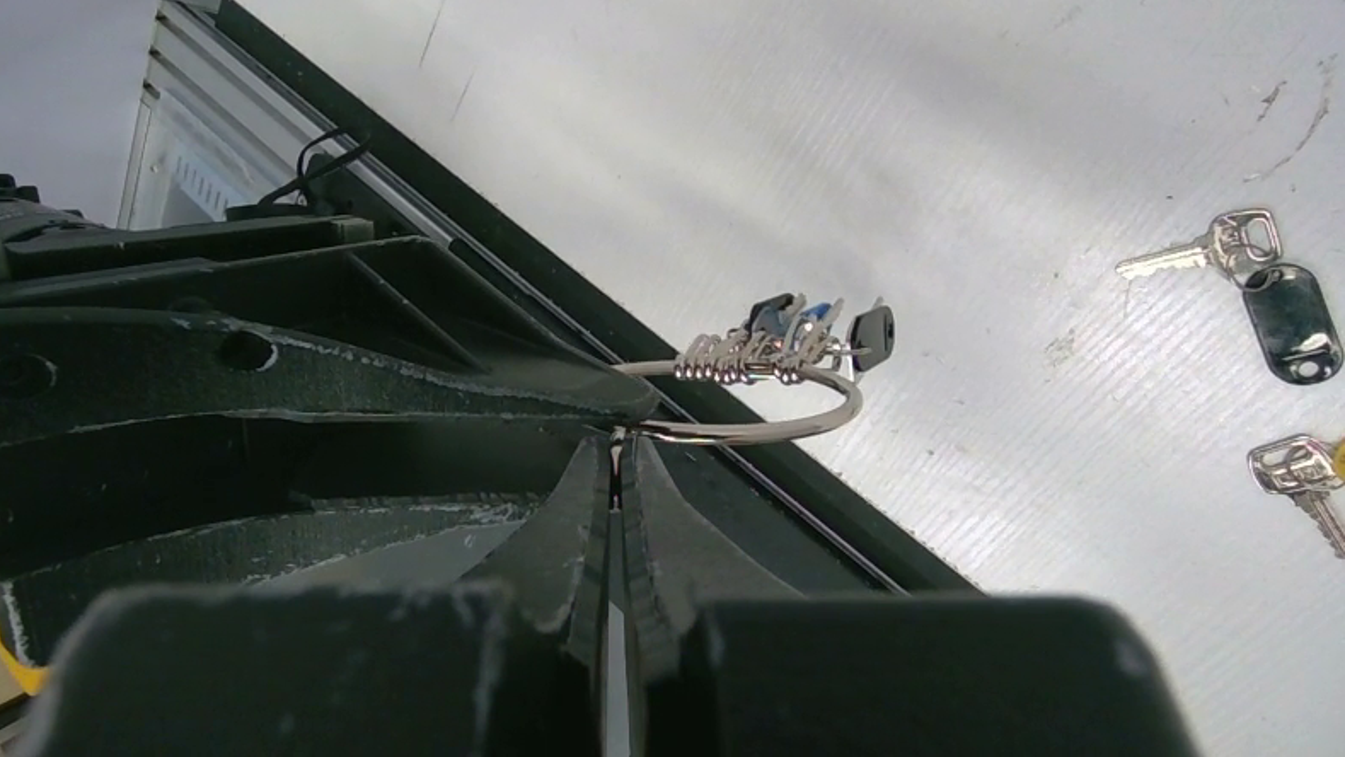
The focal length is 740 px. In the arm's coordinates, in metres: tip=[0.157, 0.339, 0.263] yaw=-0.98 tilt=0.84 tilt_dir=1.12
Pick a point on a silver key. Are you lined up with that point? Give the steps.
Silver key: at (1226, 249)
Going straight down, the gripper lands at: (870, 313)
Gap right in the picture ≈ 0.135 m
Gap up in the picture ≈ 0.034 m
Picture right, in the arm's axes = (cos(yaw), sin(yaw)) = (cos(-0.98), sin(-0.98)) = (0.557, -0.830)
Picture up, in the arm's axes = (-sin(yaw), cos(yaw)) = (0.830, 0.557)
Move = gap right · picture right + gap up · picture up = 0.135 · (0.557, -0.830) + 0.034 · (0.830, 0.557) = (0.103, -0.093) m
New position = tip + move = (0.157, 0.339) + (0.103, -0.093) = (0.260, 0.246) m
Length of the move = √(0.103² + (-0.093)²) = 0.139 m
Lined up (within 0.02 m)? 0.139 ≥ 0.02, so no
